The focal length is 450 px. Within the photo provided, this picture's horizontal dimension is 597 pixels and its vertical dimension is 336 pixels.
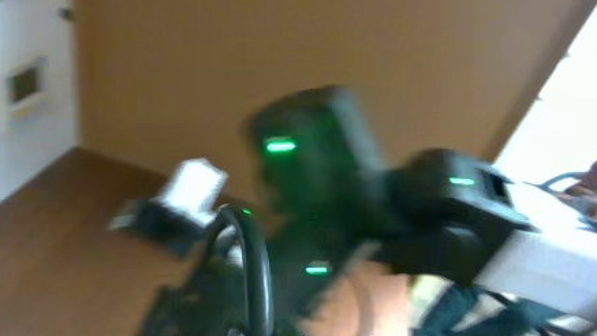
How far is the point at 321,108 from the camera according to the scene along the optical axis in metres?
0.269

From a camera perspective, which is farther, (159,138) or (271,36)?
(159,138)

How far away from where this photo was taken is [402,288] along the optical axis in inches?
35.58

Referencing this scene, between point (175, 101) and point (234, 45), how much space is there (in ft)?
0.603

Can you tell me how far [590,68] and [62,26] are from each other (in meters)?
2.245

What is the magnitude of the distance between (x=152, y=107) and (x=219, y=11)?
261 mm

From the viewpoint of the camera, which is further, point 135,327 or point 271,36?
point 271,36

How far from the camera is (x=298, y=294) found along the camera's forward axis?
0.275m

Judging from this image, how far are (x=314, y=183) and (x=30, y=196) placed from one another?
0.784m

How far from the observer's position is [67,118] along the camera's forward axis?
94.5 centimetres

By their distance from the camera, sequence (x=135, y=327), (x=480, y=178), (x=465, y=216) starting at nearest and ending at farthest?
(x=465, y=216)
(x=480, y=178)
(x=135, y=327)

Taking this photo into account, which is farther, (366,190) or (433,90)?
(433,90)

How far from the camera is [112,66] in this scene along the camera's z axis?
89.5 centimetres

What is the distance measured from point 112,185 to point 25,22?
357 mm

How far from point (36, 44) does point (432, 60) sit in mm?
703

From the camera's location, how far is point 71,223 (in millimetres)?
811

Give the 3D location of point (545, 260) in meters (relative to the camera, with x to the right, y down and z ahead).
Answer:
(0.145, 0.054, 0.268)

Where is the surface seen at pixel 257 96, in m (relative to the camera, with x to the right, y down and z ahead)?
(-0.081, -0.139, 0.867)

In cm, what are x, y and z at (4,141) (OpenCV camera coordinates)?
(-53.3, -4.9, 76.7)

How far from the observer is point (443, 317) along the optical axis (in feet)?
6.032

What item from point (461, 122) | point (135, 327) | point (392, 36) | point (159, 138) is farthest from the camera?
point (159, 138)

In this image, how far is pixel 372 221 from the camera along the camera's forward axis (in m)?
0.273

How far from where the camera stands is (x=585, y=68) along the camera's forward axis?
215.8cm
